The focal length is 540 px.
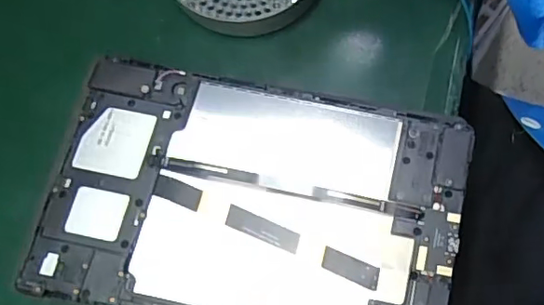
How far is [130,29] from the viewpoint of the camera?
1.314 feet

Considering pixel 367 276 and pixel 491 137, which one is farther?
pixel 491 137

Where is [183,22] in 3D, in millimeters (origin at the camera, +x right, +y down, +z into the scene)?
(-59, -90, 389)

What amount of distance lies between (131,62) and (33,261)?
5.21 inches

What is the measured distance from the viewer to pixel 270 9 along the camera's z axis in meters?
0.382

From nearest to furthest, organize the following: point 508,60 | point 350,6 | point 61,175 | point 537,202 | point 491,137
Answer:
1. point 61,175
2. point 350,6
3. point 537,202
4. point 491,137
5. point 508,60

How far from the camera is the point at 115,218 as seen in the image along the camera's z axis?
40.8 cm

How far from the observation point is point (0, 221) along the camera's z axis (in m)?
0.375

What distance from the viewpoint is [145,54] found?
1.283 ft

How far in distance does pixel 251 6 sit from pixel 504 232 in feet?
0.979

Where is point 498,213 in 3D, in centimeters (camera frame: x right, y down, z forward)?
(21.2, 5.7, 48.1)

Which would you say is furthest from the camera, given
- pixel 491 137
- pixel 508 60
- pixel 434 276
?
pixel 508 60

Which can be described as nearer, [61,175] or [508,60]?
[61,175]

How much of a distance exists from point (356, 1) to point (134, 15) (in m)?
0.158

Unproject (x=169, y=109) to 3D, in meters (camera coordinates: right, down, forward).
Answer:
(-0.062, -0.027, 0.353)

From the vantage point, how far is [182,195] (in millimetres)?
335

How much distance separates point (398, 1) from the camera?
0.393 metres

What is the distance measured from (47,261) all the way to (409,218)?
0.689 feet

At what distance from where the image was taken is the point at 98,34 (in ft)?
1.322

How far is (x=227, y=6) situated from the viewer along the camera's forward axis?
38.7 cm

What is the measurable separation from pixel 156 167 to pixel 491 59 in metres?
0.957

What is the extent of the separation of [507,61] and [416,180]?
919 mm
